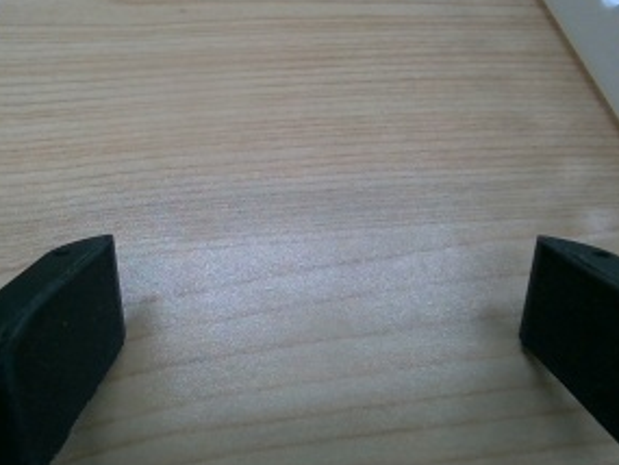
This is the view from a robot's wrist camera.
which of pixel <11, 461> and pixel <567, 161> does the camera see from farther away

pixel <567, 161>

i need the depth for pixel <194, 190>
Measure in m. Number only.

0.114

Camera-wise, pixel <383, 331> or pixel <100, 103>, which is closer?

pixel <383, 331>

Tell me the distance from the camera to pixel <153, 324>. Measure in m. Number only.

0.097

Pixel <383, 331> from pixel <153, 324>, distance (m)? Number only.

0.049

How far into the scene is pixel <342, 290>, counting from the camera (m)? Number only.

0.105

